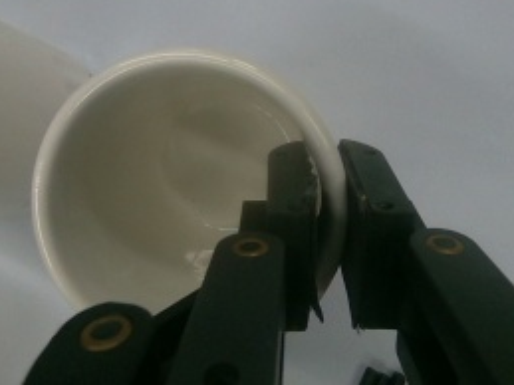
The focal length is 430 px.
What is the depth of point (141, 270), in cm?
12.6
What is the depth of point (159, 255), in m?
0.137
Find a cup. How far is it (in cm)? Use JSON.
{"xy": [159, 197], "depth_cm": 14.7}
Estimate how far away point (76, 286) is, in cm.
9.9
